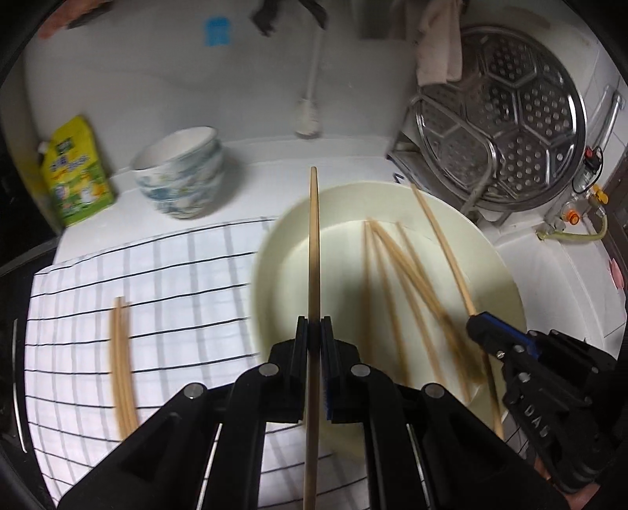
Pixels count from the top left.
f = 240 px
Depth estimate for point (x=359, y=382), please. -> Approx. 7.4 centimetres
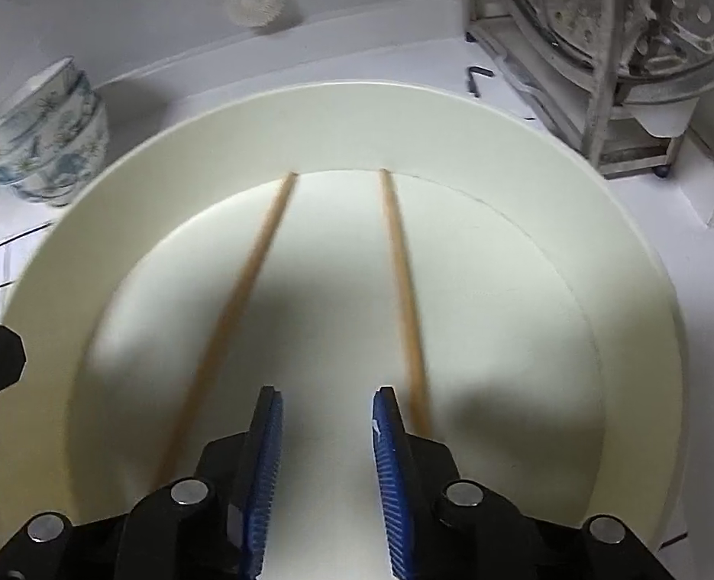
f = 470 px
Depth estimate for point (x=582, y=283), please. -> Approx. 19.9 centimetres
